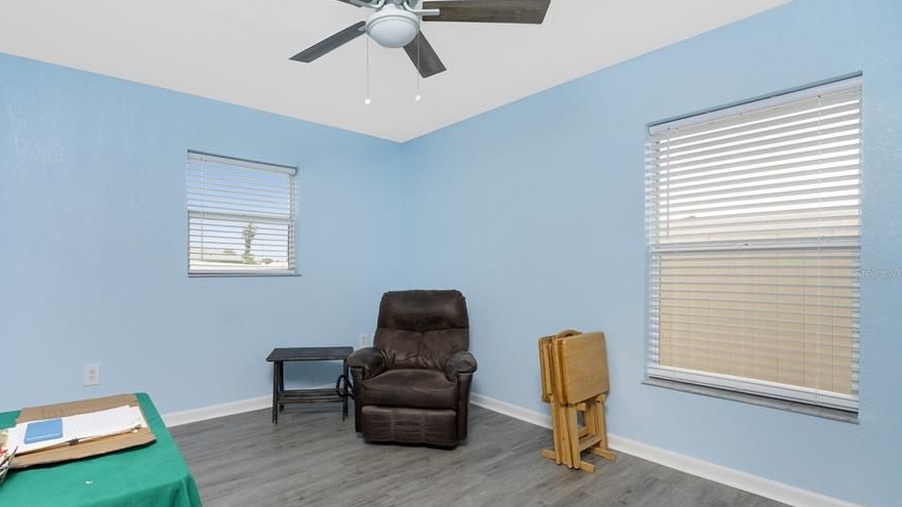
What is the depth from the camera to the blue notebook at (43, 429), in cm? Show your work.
Edges: (23, 434), (63, 427)
True span parallel to the image plane ≈ 11.1 cm
Span in pixels = √((63 − 23)² + (434 − 427)²) = 41 px
Focal length ≈ 440 px
Depth = focal length × true span ÷ span in pixels = 440 × 11.1 ÷ 41 = 119.1 cm
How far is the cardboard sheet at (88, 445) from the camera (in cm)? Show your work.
Edges: (11, 459), (155, 437)
True span parallel to the image plane ≈ 38.1 cm
Span in pixels = √((155 − 11)² + (459 − 437)²) = 146 px
Depth = focal length × true span ÷ span in pixels = 440 × 38.1 ÷ 146 = 114.8 cm
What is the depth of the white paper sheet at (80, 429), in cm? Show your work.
Edges: (12, 440), (143, 414)
True span parallel to the image plane ≈ 38.2 cm
Span in pixels = √((143 − 12)² + (440 − 414)²) = 134 px
Depth = focal length × true span ÷ span in pixels = 440 × 38.2 ÷ 134 = 125.4 cm
